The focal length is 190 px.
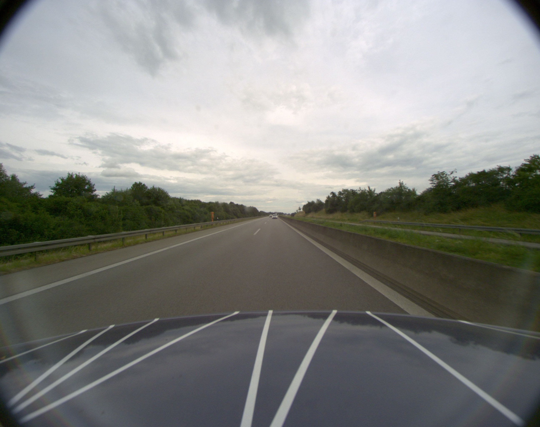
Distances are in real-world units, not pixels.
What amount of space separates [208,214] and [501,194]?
7561 centimetres

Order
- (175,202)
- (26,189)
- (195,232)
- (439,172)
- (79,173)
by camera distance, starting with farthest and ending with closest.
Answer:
(175,202) > (79,173) > (26,189) > (439,172) > (195,232)

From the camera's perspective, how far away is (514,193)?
17.6 metres

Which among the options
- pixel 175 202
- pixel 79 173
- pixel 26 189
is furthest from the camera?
pixel 175 202

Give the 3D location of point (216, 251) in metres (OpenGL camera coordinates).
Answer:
(-2.58, -1.66, -8.90)

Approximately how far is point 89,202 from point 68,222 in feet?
45.2

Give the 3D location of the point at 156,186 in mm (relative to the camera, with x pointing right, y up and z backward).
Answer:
(-32951, 8340, -54658)

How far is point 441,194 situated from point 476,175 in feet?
12.5

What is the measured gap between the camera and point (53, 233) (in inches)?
775

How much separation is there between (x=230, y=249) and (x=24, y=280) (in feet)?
20.5

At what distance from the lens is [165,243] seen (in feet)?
39.0

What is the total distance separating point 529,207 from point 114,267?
94.7 ft

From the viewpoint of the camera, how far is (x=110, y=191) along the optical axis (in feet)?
136

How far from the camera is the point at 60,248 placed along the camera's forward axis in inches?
290

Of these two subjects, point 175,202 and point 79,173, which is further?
point 175,202

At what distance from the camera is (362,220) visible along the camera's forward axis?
40.5 metres

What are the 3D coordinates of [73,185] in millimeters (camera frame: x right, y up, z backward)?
(-38106, 5704, -36518)

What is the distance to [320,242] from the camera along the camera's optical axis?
32.7 feet

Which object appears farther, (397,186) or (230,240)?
(397,186)

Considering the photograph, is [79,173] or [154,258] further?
[79,173]

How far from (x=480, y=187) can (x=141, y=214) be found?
53.0 meters

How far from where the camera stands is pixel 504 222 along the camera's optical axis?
55.9 feet

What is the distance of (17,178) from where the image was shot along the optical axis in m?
29.5
